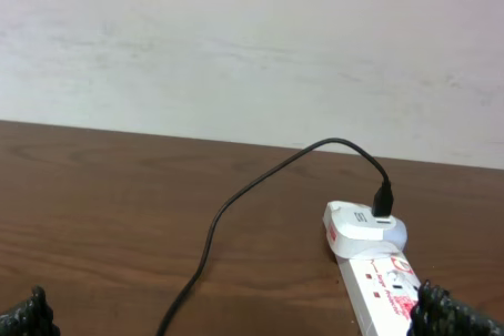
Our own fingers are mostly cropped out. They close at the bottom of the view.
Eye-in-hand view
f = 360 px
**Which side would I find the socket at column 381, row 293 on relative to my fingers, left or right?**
I'm going with right.

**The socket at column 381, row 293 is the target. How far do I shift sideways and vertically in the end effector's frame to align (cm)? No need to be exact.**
It's 13 centimeters to the right and 13 centimeters down in the gripper's frame.

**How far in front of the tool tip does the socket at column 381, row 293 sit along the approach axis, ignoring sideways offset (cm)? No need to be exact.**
Something like 17 centimeters.

